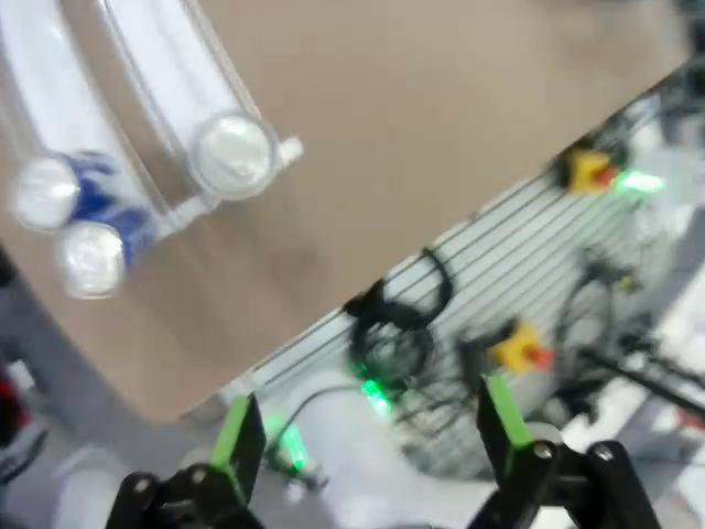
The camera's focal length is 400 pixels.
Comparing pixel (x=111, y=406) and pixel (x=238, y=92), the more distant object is pixel (x=111, y=406).
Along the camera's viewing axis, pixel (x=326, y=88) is 36.3 cm out.
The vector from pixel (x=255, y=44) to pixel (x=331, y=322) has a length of 38.5 cm.
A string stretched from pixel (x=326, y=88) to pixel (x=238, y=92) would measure 8.7 cm.
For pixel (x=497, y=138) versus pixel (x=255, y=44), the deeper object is pixel (x=497, y=138).
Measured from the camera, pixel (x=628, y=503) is 6.5 cm away.
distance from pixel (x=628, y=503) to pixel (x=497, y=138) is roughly 45.0 cm
